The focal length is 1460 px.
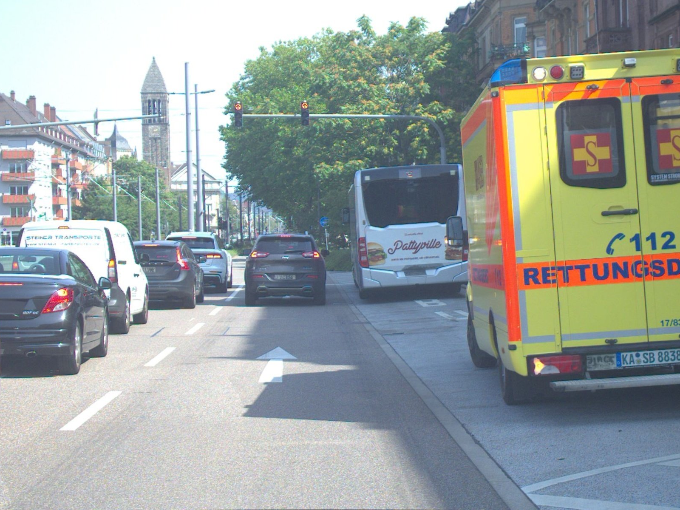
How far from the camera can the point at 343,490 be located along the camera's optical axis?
853 centimetres

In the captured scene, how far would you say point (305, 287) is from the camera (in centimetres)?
3226

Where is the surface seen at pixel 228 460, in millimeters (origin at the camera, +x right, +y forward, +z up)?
(-750, 9735, -1366)

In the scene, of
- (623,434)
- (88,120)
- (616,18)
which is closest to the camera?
(623,434)

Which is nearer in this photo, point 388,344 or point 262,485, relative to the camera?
point 262,485

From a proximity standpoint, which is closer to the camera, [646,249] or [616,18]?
[646,249]

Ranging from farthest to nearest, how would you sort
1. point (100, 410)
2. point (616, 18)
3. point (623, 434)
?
point (616, 18)
point (100, 410)
point (623, 434)

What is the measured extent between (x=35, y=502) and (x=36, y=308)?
745 centimetres

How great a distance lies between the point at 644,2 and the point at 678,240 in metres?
45.1

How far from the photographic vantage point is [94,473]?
9206 millimetres

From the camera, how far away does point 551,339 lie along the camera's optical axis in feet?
36.3

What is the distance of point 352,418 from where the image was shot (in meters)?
11.9

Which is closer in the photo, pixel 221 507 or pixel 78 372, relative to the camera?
pixel 221 507

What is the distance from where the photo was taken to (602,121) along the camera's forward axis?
47.9 feet

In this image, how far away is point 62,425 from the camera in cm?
1146

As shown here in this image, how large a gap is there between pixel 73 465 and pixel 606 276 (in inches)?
167

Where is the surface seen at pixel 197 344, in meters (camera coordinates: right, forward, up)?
(-2.02, 20.69, -1.27)

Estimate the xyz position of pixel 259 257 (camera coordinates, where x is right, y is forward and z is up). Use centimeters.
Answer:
(-181, 3257, -5)

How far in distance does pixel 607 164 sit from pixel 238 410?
3.79 m

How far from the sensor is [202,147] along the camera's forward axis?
70.8 meters

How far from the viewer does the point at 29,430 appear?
11171 mm

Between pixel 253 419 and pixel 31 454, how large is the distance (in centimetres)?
236

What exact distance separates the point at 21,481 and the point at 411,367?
28.2ft
